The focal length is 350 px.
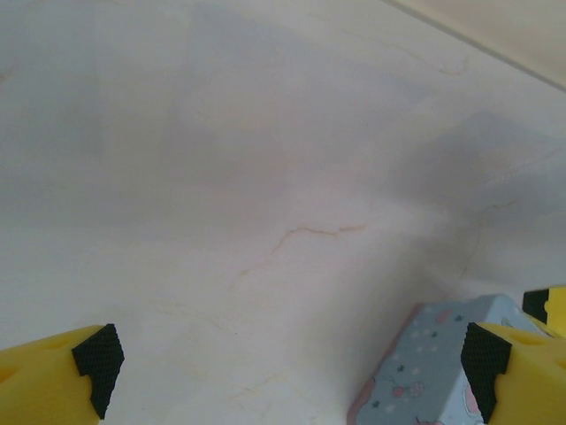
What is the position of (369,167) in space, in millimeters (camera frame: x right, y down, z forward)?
(78, -39, 320)

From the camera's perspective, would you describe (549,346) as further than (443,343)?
No

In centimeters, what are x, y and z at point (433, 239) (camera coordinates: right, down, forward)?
(14.2, 2.8, 32.9)

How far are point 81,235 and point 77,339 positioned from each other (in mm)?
144

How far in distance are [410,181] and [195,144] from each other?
208 millimetres

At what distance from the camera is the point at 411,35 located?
0.408 m

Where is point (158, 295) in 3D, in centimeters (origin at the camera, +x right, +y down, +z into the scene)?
(-7.7, 5.2, 21.4)

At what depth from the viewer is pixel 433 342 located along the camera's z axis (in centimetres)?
24.2

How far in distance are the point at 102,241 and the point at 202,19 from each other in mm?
198

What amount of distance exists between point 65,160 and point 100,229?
0.049 meters

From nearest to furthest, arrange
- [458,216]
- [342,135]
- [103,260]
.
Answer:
[103,260] → [342,135] → [458,216]

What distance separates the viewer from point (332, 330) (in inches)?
10.14

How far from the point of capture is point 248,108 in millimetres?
281

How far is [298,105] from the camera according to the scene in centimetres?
30.5

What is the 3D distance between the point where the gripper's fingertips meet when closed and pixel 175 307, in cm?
14.4

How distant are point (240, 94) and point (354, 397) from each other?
0.248 m

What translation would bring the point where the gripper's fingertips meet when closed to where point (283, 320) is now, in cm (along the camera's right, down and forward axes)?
(-0.2, 4.2, 15.0)

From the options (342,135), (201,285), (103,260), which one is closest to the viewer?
(103,260)

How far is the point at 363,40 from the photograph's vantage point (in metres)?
0.368

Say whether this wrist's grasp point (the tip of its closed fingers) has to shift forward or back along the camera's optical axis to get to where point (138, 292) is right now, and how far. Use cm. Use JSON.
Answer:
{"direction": "forward", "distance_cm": 11.7}

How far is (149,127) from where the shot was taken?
0.242 m

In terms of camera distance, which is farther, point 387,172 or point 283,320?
point 387,172

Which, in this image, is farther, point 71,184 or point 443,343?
point 443,343

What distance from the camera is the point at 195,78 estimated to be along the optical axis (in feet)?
0.882

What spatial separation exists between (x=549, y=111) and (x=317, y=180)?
43.7 centimetres

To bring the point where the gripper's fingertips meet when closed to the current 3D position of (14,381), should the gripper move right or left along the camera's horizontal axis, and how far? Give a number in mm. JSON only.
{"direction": "left", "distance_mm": 52}

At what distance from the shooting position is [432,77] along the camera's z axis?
40.3cm
